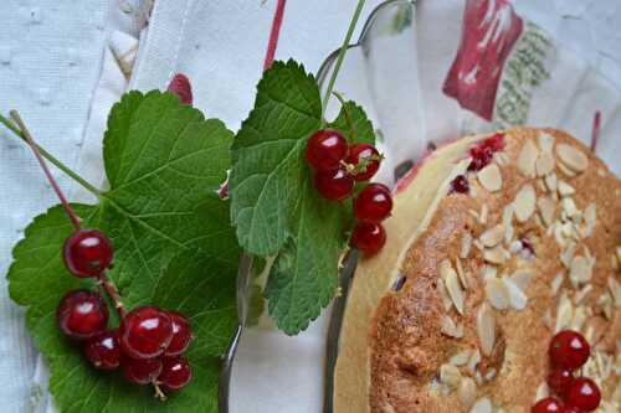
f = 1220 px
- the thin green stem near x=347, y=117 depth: 27.4 centimeters
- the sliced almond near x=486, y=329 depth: 28.6 centimeters
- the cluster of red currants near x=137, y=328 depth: 25.5 centimeters
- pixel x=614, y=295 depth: 31.9 centimeters
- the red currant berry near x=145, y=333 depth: 25.5 centimeters
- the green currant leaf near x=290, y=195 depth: 26.4 centimeters
